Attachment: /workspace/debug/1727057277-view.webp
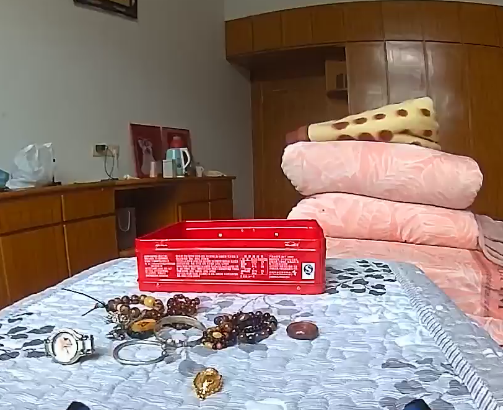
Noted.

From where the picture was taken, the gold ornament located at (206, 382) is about 0.24 metres away.
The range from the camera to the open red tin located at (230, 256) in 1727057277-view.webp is 0.46 metres.
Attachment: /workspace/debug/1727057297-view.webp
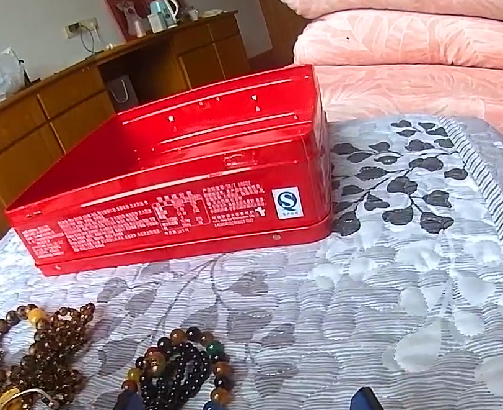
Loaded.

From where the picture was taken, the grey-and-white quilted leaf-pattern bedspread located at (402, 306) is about 0.17 metres away.
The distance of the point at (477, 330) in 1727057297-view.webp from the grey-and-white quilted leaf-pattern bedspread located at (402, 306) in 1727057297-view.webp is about 0.04 metres.
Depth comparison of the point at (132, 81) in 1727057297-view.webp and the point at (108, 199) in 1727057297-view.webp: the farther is the point at (132, 81) in 1727057297-view.webp.
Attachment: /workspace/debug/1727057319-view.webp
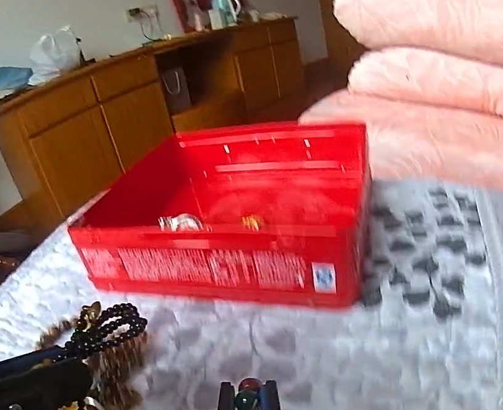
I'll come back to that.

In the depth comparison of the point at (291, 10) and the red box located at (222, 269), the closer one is the red box located at (222, 269).
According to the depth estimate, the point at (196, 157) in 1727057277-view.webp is 3.69 metres from the camera.
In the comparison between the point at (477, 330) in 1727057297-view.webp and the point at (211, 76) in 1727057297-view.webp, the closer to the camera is the point at (477, 330) in 1727057297-view.webp.
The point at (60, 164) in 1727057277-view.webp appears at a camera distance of 2.28 metres.
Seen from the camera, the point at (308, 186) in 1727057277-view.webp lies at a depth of 1.26 metres.
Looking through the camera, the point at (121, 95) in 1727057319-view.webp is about 1.74 metres away.
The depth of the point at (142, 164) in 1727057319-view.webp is 0.43 metres.
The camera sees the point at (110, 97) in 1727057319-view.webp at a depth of 1.69 metres.
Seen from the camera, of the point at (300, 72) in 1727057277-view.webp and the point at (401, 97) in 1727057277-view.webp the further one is the point at (300, 72) in 1727057277-view.webp.
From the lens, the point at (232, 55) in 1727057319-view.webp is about 2.30 metres away.
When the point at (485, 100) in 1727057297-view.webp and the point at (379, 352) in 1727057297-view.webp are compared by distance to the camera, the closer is the point at (379, 352) in 1727057297-view.webp.
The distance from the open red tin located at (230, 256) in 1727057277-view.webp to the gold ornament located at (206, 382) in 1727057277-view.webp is 0.23 metres.
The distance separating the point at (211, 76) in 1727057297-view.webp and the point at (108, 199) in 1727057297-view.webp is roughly 2.49 metres.
